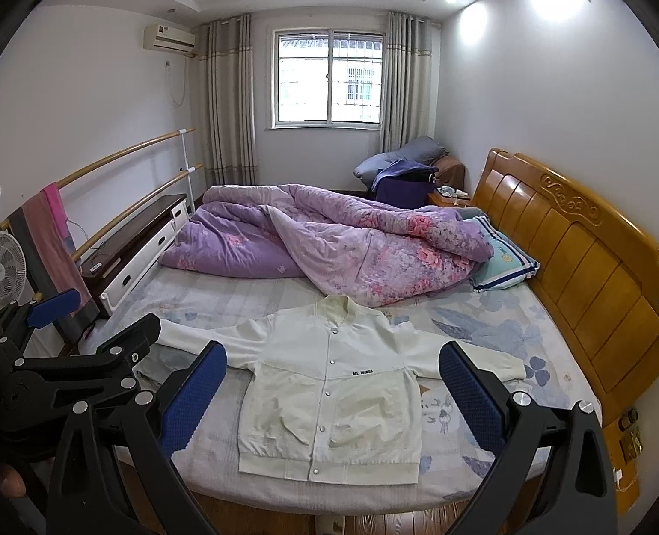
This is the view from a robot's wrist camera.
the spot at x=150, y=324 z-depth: 0.130 meters.
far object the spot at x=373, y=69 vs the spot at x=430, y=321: The spot at x=373, y=69.
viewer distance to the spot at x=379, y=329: 0.939 meters.
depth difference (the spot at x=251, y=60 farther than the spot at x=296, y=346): 1.640 meters.
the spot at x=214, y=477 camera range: 0.469 meters.
